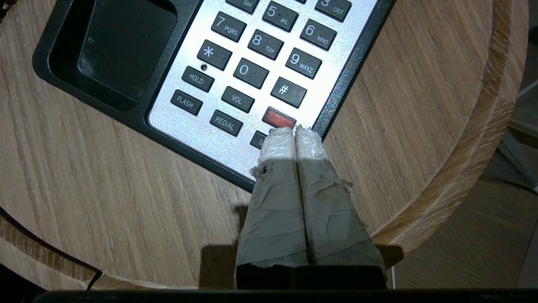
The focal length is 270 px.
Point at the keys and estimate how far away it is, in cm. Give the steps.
Location: (252, 75)
Edges: (237, 66), (264, 80)
Apparent size = √((264 - 237)² + (80 - 66)²) = 30 px
Real size ≈ 1.5 cm
Distance from the camera = focal length · real size / apparent size = 270 · 1.5 / 30 = 13.5 cm
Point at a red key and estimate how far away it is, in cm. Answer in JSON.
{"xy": [278, 118], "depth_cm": 12.9}
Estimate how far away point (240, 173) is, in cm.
13.1
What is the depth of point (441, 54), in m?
0.166
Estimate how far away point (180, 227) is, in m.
0.155
